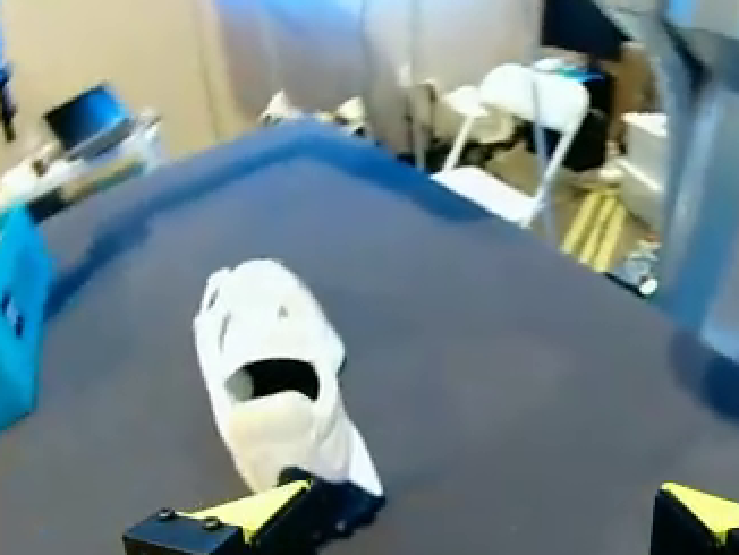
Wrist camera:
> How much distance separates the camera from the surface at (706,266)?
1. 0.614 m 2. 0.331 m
1.
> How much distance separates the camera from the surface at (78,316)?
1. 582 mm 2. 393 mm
1.
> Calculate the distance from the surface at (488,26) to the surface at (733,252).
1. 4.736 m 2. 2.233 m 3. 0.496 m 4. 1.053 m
2.
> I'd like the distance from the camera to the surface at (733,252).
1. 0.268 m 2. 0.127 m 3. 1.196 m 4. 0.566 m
4.
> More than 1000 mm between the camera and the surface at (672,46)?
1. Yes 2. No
2.
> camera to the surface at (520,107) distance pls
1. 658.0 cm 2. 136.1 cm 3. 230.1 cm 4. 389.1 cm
2.
